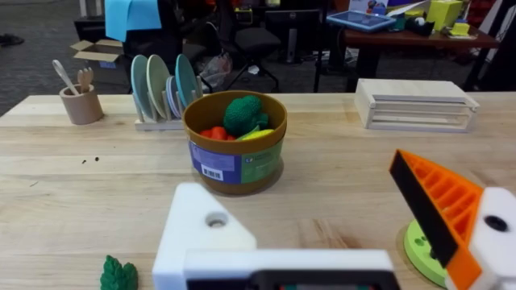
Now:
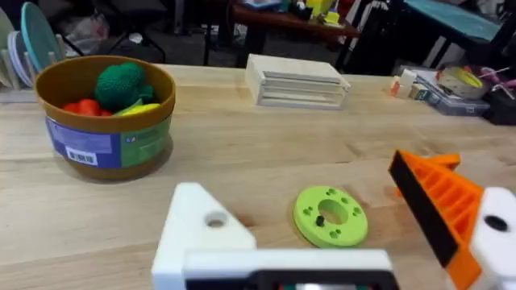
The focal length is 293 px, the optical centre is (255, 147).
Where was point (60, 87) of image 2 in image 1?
[199, 117]
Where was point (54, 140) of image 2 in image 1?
[193, 159]
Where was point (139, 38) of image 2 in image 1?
[256, 69]
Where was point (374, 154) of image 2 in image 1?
[510, 184]
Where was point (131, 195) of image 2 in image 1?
[247, 208]
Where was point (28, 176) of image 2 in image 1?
[174, 187]
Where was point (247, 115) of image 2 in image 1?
[355, 139]
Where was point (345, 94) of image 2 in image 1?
[472, 115]
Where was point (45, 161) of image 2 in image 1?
[186, 175]
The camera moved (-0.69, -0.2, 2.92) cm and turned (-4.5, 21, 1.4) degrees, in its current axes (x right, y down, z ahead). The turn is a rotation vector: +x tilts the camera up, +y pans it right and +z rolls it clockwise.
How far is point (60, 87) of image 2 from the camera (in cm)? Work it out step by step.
Match in image 1: (199, 117)
Lens distortion: small
Without the rotation = (199, 117) rotated by (4.5, -21, -1.4) degrees = (70, 90)
Parallax in x = 70 − 60 = 10 px
Pixels from centre = 70 − 255 = -185 px
Depth = (focal length × move right − pixels from centre × move ahead) ÷ parallax = (293 × (-0.69) − (-185) × 2.92) ÷ 10 = (-202.17 − (-540.2)) ÷ 10 = 338.03 ÷ 10 = 33.8 cm
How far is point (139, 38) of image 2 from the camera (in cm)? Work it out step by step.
Match in image 1: (256, 69)
Lens distortion: small
Without the rotation = (256, 69) rotated by (4.5, -21, -1.4) degrees = (140, 38)
Parallax in x = 140 − 139 = 1 px, too small to triangulate
Estimated depth ≈ 279.0 cm
